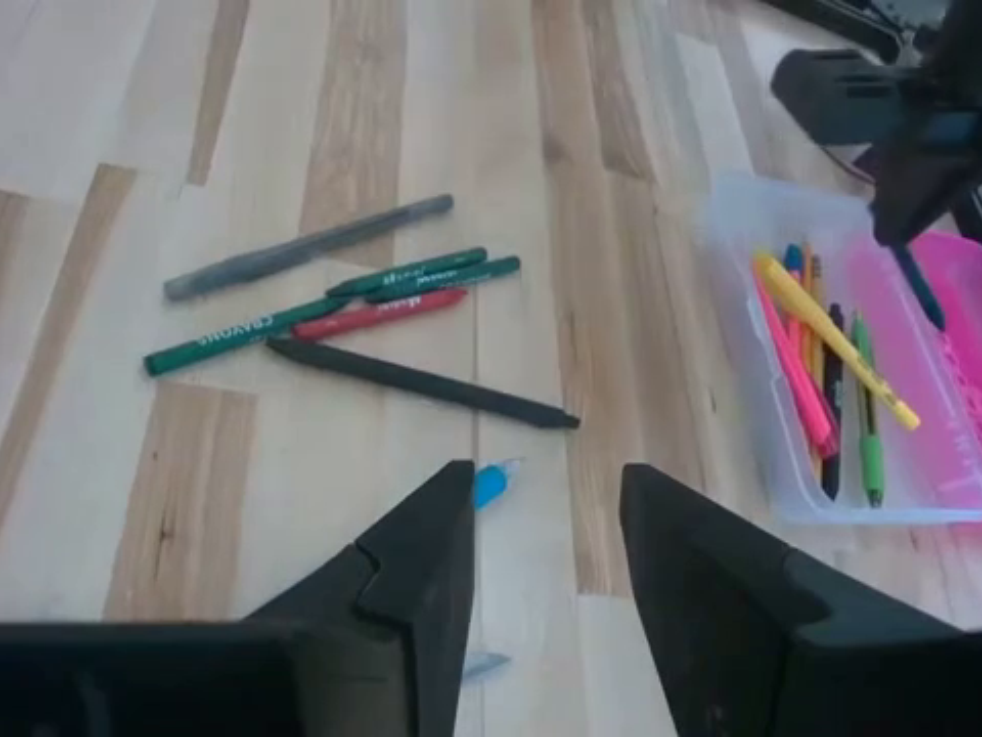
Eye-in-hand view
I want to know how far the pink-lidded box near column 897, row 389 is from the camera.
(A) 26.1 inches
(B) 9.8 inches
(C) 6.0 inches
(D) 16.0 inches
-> D
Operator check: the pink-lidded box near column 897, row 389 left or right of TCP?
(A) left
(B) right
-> B
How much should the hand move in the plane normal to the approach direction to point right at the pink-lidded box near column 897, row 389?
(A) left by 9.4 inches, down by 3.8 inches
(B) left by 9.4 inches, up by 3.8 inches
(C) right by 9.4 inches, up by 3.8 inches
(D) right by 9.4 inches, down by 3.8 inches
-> D
